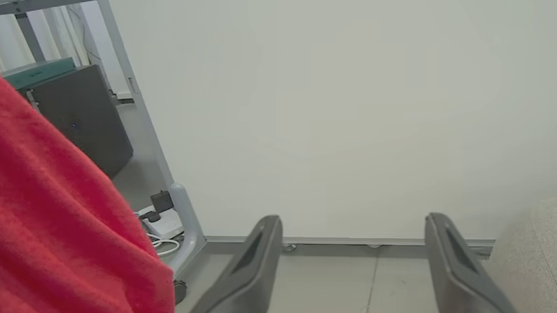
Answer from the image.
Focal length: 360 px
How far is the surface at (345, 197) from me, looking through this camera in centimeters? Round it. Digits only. 82
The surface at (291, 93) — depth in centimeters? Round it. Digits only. 76
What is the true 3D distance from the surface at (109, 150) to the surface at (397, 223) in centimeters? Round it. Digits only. 148
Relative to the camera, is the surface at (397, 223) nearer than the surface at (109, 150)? yes
